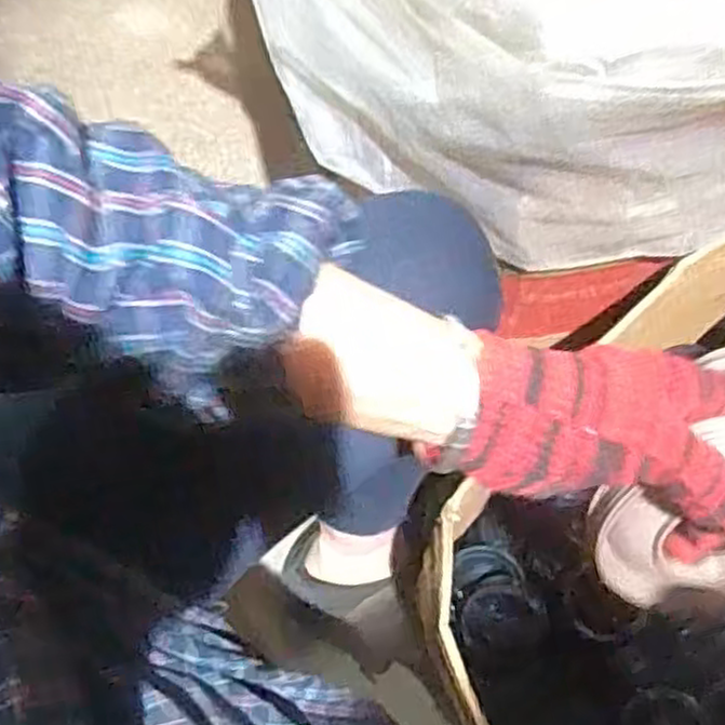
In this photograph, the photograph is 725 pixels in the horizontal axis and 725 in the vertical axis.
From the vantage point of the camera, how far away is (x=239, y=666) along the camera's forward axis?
445 mm

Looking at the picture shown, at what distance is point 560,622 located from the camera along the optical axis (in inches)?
24.24

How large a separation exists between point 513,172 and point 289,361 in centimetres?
19.8

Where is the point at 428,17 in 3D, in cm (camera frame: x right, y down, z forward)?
(3.4, -16.1, 41.5)

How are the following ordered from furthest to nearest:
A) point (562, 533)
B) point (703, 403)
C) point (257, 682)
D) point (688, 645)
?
point (562, 533) → point (688, 645) → point (257, 682) → point (703, 403)

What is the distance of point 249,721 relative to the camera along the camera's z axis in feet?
1.456

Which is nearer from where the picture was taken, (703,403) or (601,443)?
(601,443)

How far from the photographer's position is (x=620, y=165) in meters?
0.434

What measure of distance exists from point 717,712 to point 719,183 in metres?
0.387

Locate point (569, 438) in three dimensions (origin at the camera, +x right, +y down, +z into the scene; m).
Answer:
(0.082, 0.030, 0.308)

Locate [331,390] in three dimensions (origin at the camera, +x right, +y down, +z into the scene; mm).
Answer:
(-11, 13, 328)

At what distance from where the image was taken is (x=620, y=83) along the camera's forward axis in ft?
1.243

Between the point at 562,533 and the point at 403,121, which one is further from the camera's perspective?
the point at 562,533

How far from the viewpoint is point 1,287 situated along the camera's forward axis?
0.948 ft

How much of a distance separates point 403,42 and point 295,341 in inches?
8.06

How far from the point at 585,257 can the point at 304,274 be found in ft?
0.919

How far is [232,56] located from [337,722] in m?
0.887

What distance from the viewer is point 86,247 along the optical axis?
0.979 feet

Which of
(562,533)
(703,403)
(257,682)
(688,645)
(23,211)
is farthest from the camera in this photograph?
(562,533)

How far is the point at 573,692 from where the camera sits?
0.605 m

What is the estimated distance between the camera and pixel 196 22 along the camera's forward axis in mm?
1132

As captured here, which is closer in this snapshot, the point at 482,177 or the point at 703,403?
the point at 703,403

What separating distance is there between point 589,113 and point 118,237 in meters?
0.227
